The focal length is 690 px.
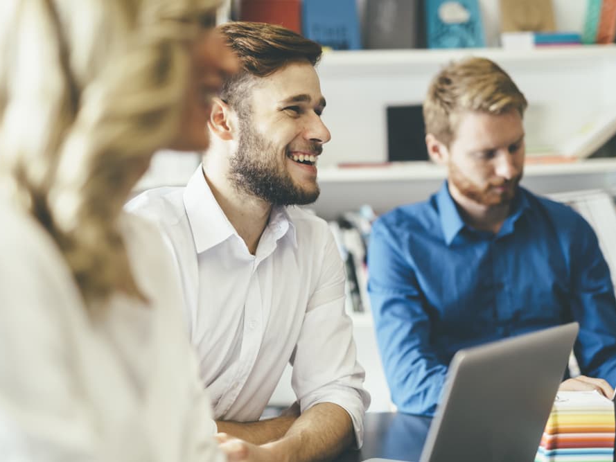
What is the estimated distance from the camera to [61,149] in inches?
22.5

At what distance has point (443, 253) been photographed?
183 centimetres

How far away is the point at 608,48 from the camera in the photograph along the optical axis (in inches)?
99.6

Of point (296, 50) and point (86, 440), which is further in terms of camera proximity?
point (296, 50)

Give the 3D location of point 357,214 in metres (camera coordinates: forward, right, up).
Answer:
(2.64, 0.19, 0.06)

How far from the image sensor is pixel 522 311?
179cm

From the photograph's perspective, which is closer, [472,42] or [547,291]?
[547,291]

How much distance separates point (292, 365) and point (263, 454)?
49 cm

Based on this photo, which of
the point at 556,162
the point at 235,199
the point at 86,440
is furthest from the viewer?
the point at 556,162

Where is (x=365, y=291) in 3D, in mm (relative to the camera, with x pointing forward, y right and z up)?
(2463, 205, -215)

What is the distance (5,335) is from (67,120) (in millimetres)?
186

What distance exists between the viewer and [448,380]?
0.79 m

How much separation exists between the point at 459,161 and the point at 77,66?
1.46 metres

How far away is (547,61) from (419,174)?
2.21ft

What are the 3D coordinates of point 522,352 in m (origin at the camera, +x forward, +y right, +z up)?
(0.85, 0.26, -0.15)

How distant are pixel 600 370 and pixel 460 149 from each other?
2.21 ft

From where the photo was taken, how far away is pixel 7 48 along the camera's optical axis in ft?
1.86

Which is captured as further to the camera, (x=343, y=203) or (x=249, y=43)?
(x=343, y=203)

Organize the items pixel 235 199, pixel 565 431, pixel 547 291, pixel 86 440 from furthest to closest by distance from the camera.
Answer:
pixel 547 291 → pixel 235 199 → pixel 565 431 → pixel 86 440

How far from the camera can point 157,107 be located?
23.4 inches

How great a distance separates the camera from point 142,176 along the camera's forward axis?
69 centimetres

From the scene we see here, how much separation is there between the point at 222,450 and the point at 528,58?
2.04 m

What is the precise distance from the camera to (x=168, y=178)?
243 centimetres
